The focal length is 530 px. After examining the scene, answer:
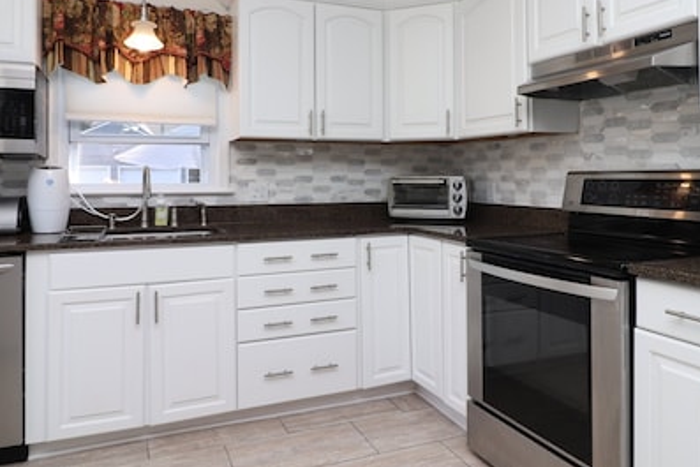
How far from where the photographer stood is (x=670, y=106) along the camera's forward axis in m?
2.17

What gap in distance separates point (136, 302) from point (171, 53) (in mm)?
1397

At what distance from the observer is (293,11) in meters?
2.81

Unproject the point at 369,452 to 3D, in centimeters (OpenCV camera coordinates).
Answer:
(8, 94, 241)

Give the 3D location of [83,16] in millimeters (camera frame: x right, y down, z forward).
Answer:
(-1402, -1141, 2598)

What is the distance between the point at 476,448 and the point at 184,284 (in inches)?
57.6

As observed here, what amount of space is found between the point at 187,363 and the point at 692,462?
6.30ft

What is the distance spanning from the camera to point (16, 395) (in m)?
2.20

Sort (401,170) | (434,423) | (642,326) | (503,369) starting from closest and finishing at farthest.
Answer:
(642,326) < (503,369) < (434,423) < (401,170)

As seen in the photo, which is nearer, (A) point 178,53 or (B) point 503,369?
(B) point 503,369

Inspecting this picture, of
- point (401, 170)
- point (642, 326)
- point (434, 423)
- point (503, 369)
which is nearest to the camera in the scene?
point (642, 326)

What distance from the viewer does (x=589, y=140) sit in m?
2.56

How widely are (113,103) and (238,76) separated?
2.36 feet

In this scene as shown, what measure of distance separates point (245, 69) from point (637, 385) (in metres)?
2.23

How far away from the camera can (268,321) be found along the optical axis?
2.63 meters

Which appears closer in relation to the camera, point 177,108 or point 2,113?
point 2,113

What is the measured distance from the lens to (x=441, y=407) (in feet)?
9.18

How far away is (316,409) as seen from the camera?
282cm

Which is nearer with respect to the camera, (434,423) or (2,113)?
(2,113)

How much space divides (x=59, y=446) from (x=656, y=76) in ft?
9.46

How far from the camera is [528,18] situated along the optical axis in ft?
7.86

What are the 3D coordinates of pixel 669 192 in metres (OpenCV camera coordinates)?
(1.23, -0.17, 2.10)

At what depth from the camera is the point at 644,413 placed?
5.47ft
